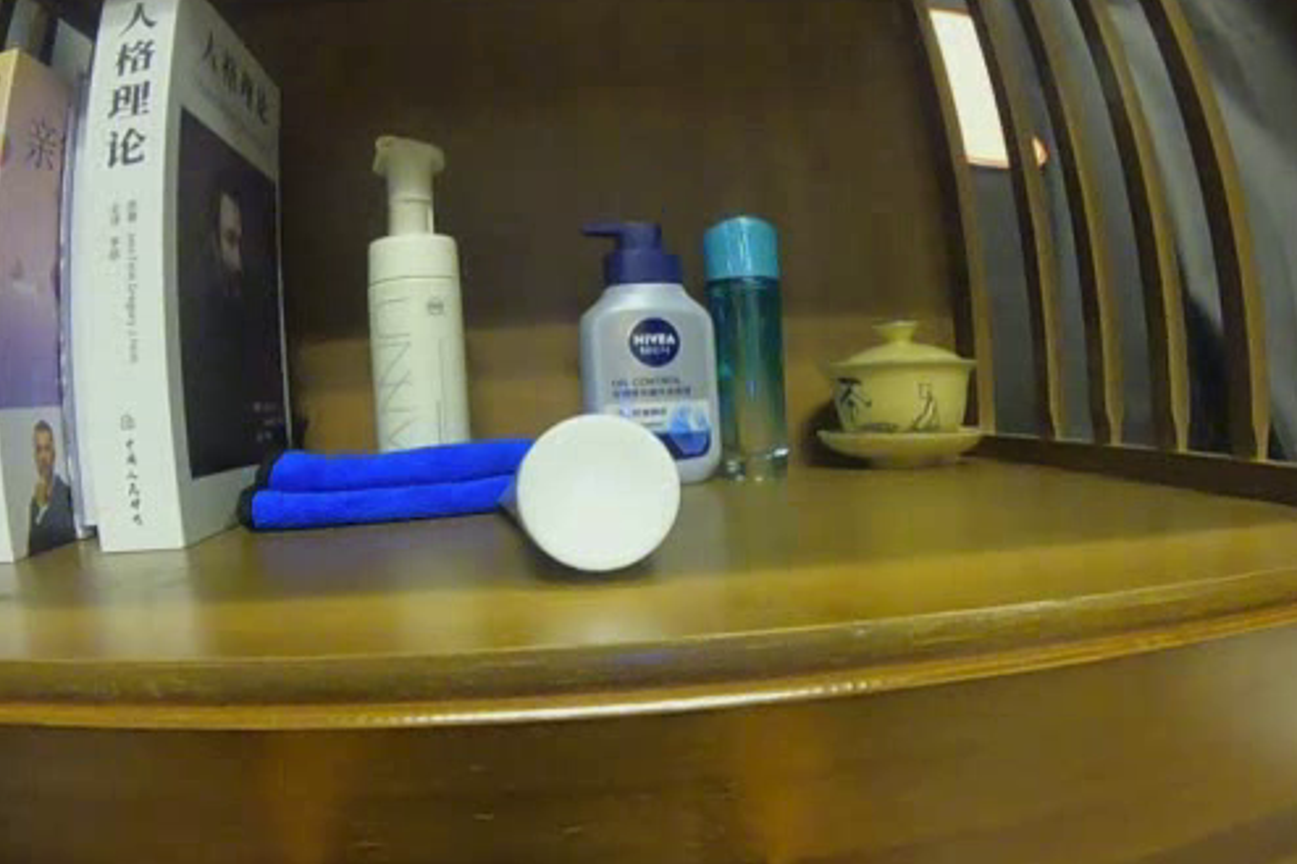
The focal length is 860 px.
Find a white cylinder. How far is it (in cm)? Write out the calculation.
Position in the image: (589, 497)
Edge pixels: (526, 457), (667, 528)
Size in the image = √((667 − 526)² + (528 − 457)²) = 158 px
Physical size ≈ 3.6 cm
Distance from the camera = focal length × physical size / size in the image = 860 × 3.6 / 158 = 19.6 cm
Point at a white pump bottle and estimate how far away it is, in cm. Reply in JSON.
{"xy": [413, 256], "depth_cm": 36.2}
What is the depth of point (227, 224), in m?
0.329
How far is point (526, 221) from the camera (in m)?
0.460
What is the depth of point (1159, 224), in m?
0.266
